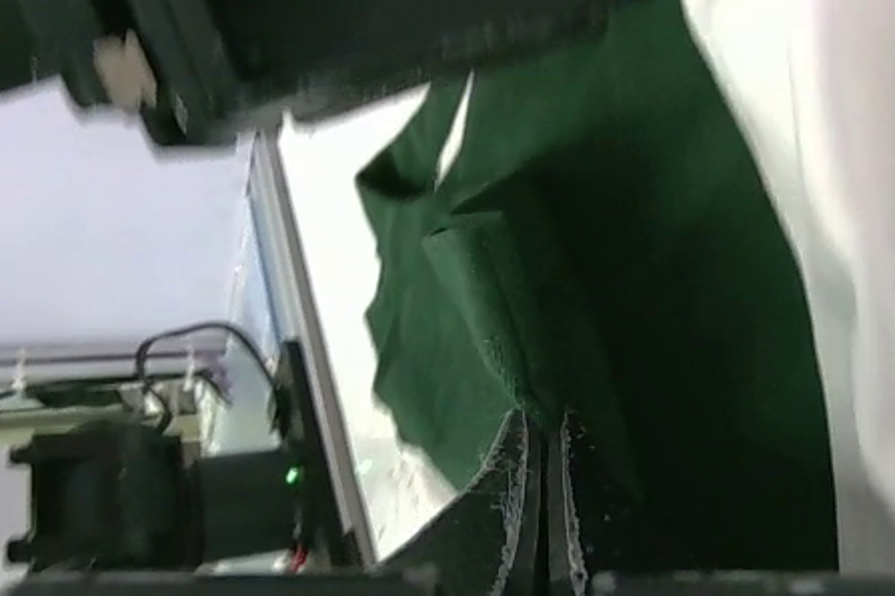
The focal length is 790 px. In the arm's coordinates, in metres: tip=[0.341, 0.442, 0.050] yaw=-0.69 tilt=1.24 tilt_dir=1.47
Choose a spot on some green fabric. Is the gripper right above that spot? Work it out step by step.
Green fabric: pixel (595, 265)
Spot straight below the gripper: (687, 417)
Gap right in the picture ≈ -0.031 m
Gap up in the picture ≈ 0.036 m
Picture right, in the arm's axes = (cos(yaw), sin(yaw)) = (cos(-0.69), sin(-0.69)) = (0.771, -0.637)
Picture up, in the arm's axes = (-sin(yaw), cos(yaw)) = (0.637, 0.771)
Move = gap right × picture right + gap up × picture up = -0.031 × (0.771, -0.637) + 0.036 × (0.637, 0.771) = (-0.001, 0.048) m
Goal = tip + move = (0.341, 0.442) + (-0.001, 0.048) = (0.340, 0.490) m
Distance to move = √((-0.001)² + 0.048²) = 0.048 m
Lined up (within 0.02 m)? 0.048 ≥ 0.02, so no
